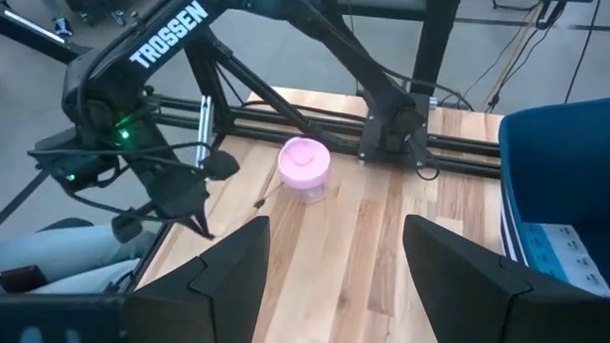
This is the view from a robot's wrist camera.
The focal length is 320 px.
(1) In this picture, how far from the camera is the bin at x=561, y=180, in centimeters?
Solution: 42.2cm
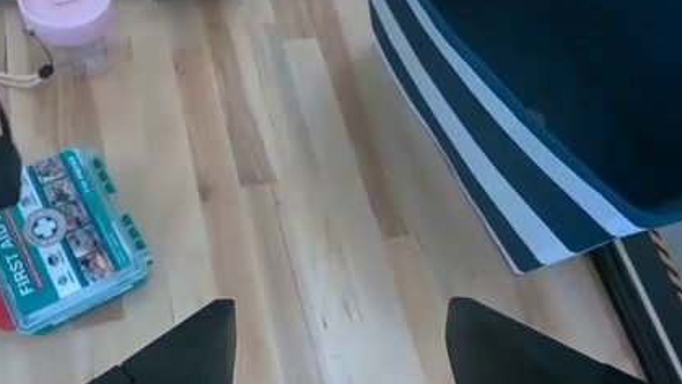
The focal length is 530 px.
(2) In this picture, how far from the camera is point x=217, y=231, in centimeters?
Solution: 52.7cm
